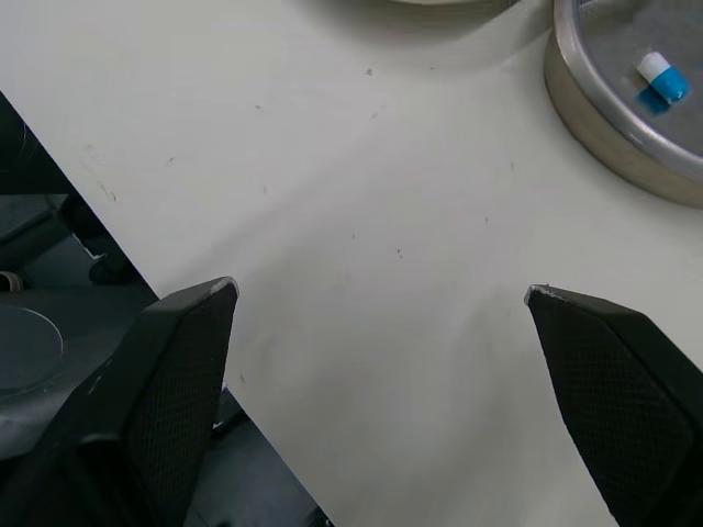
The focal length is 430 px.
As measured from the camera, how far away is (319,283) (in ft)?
0.436

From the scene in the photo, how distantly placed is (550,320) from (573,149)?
8.7 centimetres

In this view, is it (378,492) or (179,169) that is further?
(179,169)

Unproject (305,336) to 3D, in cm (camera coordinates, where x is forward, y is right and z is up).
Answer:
(12.7, -1.3, -2.0)

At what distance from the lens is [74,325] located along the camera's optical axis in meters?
0.296

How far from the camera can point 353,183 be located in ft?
0.473

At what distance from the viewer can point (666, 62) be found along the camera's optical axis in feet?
0.492

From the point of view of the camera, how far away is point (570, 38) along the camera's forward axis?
13.3cm

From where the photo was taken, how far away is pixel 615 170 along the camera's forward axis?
0.480 ft

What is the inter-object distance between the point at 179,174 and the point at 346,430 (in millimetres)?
98

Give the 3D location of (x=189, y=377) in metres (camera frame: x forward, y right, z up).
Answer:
(0.072, -0.027, -0.018)

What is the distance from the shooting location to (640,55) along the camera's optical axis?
0.508 feet

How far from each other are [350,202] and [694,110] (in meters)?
0.131

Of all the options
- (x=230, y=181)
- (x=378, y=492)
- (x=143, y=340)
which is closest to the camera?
(x=143, y=340)

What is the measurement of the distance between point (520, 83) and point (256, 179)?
0.104 m

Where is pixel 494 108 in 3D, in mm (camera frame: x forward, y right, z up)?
(155, 53, 59)

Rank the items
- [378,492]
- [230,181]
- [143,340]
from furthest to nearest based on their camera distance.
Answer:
[230,181] → [378,492] → [143,340]

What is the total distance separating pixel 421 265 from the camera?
13.6 centimetres

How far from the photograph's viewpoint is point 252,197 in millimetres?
141

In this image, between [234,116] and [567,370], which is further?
[234,116]

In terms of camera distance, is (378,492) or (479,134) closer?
(378,492)

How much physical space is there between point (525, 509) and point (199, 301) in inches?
3.87

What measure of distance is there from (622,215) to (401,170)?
0.079 meters
